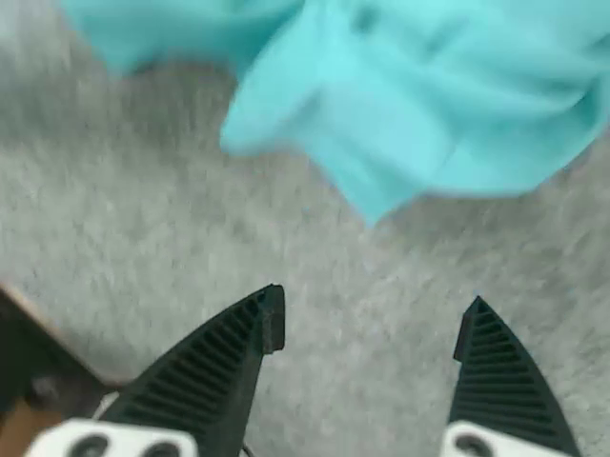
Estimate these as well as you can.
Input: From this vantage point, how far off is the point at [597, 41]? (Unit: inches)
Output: Its depth is about 5.9 inches.
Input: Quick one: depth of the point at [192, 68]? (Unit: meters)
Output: The depth is 0.168 meters.
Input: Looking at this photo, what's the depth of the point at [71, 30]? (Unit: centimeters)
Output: Around 16.2 centimeters.
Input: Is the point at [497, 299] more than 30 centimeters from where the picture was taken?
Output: No.
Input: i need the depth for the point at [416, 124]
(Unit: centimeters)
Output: It's 14.9 centimeters away.
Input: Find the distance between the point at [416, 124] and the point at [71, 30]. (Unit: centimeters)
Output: My estimate is 13.3 centimeters.
